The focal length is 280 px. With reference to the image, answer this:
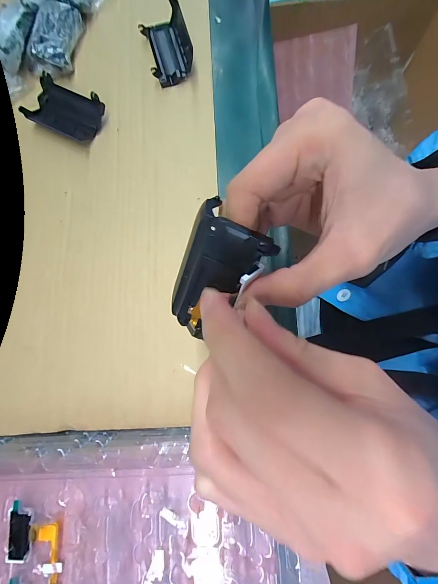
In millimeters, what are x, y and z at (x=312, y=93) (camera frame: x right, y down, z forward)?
(190, -402, 571)

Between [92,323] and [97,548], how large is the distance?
16.2 centimetres

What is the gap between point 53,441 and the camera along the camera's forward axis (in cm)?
21.7

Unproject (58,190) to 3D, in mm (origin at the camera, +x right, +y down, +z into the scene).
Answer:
(-160, -101, 280)

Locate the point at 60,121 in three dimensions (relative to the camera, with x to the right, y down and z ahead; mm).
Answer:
(-165, -177, 294)

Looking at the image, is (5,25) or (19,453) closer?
(19,453)

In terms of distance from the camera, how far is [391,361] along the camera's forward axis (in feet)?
1.104

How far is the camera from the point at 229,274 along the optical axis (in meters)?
0.139

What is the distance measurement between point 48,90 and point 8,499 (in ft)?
1.197

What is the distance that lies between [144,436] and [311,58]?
0.677 meters

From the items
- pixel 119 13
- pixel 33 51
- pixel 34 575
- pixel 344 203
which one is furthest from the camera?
pixel 119 13

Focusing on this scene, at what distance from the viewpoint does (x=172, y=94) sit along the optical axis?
297 mm

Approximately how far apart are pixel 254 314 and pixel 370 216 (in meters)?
0.070

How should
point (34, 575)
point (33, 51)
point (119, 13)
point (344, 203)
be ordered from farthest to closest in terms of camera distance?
point (119, 13) > point (33, 51) > point (34, 575) > point (344, 203)

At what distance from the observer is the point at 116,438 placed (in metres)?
0.223

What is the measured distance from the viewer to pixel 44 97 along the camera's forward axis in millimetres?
293

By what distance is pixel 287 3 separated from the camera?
496 millimetres

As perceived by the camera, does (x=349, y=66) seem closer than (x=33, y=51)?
No

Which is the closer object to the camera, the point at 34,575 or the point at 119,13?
the point at 34,575

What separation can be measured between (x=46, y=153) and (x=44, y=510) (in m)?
0.308

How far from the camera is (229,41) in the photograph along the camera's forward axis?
31.1cm

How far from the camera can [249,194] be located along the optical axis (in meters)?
0.128

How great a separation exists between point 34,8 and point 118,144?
6.53 inches
